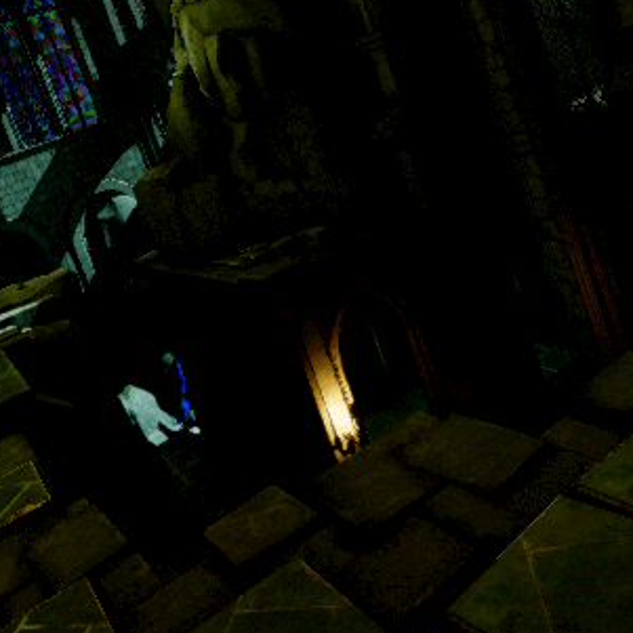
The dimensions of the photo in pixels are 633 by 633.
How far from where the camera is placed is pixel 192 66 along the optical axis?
1743 cm

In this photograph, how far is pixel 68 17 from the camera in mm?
27222

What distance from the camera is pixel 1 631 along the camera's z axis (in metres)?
4.96

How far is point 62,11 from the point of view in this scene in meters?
27.1

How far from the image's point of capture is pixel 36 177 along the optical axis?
2750 cm

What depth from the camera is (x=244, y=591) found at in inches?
192

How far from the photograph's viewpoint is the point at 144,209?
1880 cm

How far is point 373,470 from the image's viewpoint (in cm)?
561
